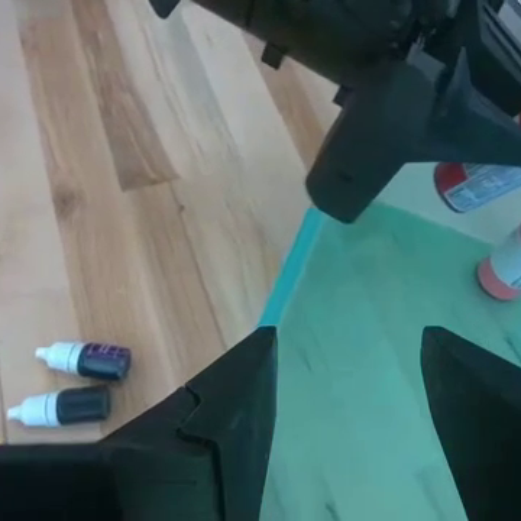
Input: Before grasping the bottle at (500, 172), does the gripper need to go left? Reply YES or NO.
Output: NO.
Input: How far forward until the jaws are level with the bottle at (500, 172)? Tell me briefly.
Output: 14.9 cm ahead.
